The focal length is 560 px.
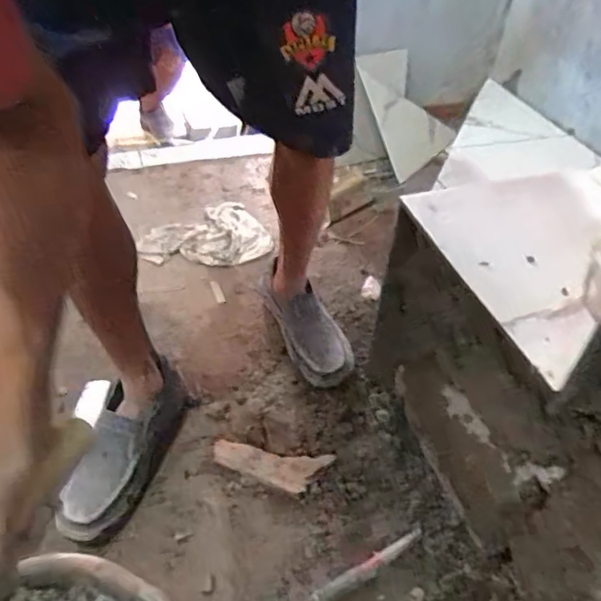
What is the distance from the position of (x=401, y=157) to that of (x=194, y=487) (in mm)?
918

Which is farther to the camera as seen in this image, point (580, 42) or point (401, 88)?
point (401, 88)

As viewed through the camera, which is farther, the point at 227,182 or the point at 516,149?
the point at 227,182

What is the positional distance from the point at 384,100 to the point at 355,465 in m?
0.88

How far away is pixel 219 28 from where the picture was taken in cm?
55.6

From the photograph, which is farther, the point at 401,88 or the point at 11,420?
the point at 401,88

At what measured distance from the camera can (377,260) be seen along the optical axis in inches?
46.02

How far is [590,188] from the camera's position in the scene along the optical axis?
69.2 cm

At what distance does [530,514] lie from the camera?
59.1 cm

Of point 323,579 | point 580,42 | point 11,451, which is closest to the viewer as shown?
point 11,451

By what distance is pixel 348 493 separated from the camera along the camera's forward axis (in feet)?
2.53

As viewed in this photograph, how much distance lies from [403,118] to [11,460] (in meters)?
1.24

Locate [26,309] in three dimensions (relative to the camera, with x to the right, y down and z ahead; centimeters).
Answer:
(-17.8, 0.6, 36.0)

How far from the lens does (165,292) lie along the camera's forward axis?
1073 millimetres

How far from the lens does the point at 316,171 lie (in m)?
0.73

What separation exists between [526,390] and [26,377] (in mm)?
448

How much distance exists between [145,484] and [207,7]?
0.59m

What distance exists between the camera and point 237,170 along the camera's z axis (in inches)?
52.94

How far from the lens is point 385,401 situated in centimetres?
83.8

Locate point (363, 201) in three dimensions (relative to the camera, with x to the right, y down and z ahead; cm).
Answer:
(13.9, -21.8, 122.5)

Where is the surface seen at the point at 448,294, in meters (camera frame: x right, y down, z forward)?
(0.176, -0.007, 0.663)

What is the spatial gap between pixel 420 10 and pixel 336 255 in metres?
0.58

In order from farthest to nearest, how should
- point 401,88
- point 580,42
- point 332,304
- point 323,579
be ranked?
point 401,88
point 580,42
point 332,304
point 323,579
